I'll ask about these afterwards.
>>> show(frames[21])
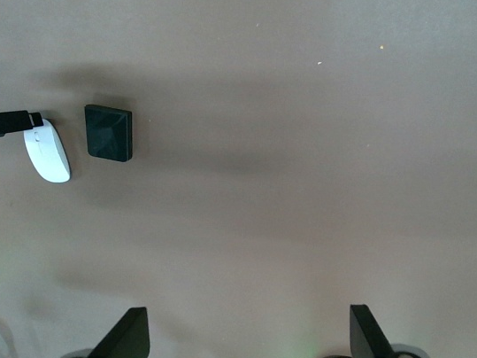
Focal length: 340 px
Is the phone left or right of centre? left
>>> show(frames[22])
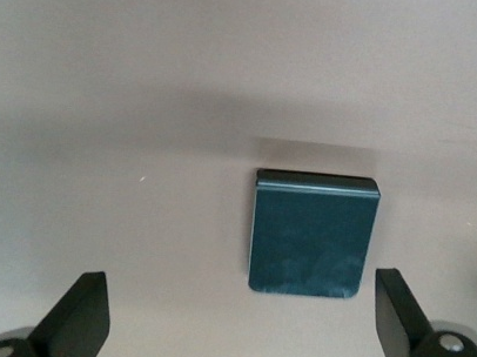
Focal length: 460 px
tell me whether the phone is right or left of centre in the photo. right
